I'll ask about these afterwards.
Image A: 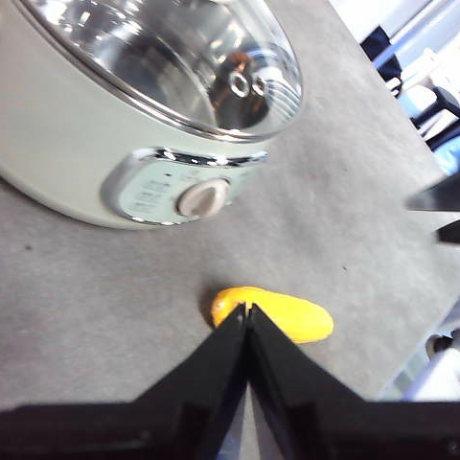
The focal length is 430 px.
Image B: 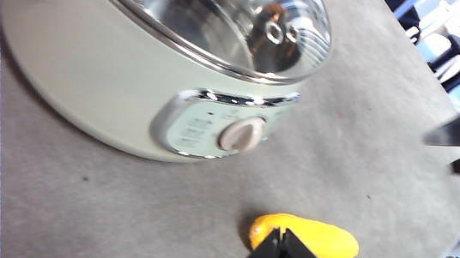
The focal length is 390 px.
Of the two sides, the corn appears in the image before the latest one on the right.
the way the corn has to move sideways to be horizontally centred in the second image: left.
